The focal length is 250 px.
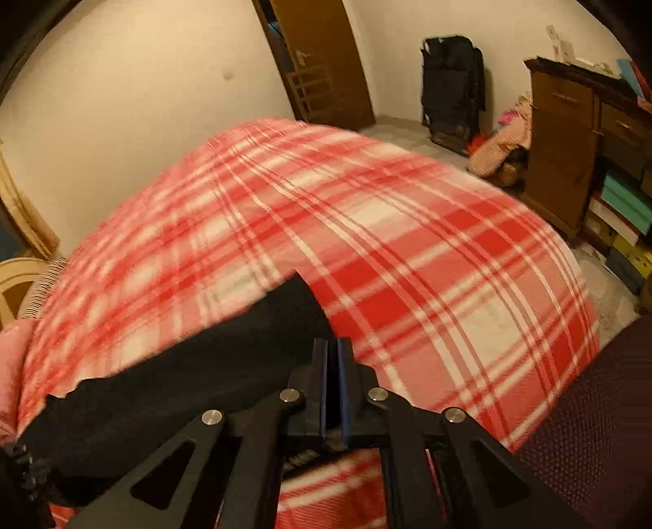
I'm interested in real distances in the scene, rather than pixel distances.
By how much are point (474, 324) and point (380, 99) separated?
2.746 meters

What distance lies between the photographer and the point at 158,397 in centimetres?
18.3

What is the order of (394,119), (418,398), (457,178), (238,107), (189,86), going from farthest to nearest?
(394,119)
(238,107)
(189,86)
(457,178)
(418,398)

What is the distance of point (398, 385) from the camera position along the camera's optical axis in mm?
151

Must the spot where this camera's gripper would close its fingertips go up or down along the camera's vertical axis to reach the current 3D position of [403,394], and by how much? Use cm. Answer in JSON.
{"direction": "down", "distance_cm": 3.9}

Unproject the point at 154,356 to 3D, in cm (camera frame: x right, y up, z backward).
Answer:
(-19.2, -8.5, -21.7)

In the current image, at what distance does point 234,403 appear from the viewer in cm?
16.6

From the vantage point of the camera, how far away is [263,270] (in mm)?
259

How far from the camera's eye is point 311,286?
22.6 cm

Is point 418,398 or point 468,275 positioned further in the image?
point 468,275

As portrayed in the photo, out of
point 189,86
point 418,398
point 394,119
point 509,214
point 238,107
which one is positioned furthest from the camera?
point 394,119

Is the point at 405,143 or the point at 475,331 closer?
the point at 475,331

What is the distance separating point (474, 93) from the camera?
39.03 inches

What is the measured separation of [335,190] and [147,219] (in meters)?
0.533

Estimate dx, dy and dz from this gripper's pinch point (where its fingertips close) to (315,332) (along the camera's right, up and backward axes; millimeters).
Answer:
(-12, -4, -60)

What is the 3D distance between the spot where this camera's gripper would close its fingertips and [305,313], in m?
0.078

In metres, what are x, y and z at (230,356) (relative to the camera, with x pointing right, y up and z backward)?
(-0.085, -0.066, -0.197)

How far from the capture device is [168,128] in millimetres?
1386

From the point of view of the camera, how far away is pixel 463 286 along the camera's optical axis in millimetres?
184

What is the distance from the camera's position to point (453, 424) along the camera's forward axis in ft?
0.206

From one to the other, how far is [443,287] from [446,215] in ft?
0.330

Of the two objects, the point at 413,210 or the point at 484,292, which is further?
the point at 413,210

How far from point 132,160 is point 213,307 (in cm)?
205.8

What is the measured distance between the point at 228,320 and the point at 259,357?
56mm

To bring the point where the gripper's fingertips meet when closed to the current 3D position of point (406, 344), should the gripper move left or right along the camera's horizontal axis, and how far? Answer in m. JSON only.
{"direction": "right", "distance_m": 0.054}

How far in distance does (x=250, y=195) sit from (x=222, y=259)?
6.14 inches

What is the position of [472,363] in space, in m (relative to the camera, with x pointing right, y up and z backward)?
(0.098, -0.058, -0.144)
